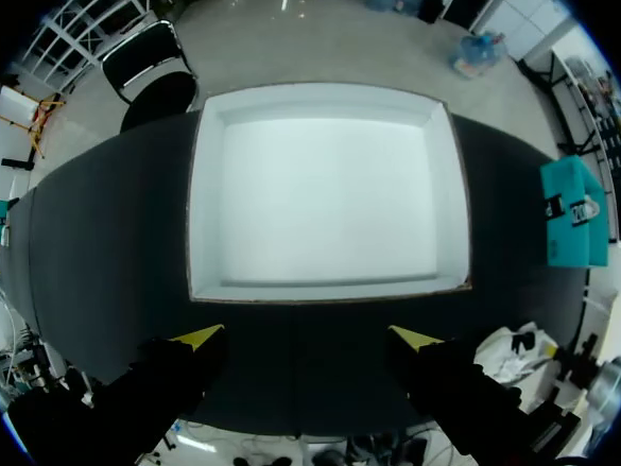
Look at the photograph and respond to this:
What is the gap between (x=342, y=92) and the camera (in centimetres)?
26.7

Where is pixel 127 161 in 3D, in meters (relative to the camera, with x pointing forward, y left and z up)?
(0.357, 0.403, 0.166)

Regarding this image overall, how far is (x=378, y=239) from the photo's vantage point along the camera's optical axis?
0.350 meters

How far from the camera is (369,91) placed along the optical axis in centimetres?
26.6

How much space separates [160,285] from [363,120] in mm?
479

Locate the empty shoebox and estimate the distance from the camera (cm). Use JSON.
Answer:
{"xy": [196, 196], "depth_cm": 27.0}

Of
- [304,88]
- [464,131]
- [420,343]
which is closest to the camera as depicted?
[420,343]

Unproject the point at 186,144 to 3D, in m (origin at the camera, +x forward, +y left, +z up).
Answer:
(0.359, 0.236, 0.172)

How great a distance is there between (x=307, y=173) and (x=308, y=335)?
266 millimetres

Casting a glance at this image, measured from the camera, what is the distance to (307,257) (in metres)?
0.347

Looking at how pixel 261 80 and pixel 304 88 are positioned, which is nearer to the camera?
pixel 304 88

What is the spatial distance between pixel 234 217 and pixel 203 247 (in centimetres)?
8.4

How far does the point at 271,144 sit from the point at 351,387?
1.498 feet

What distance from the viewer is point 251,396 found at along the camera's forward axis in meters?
0.332

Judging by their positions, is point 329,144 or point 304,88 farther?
point 329,144

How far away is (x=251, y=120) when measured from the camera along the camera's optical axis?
351 mm

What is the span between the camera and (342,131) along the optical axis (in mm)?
360

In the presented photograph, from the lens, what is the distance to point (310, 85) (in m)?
0.265
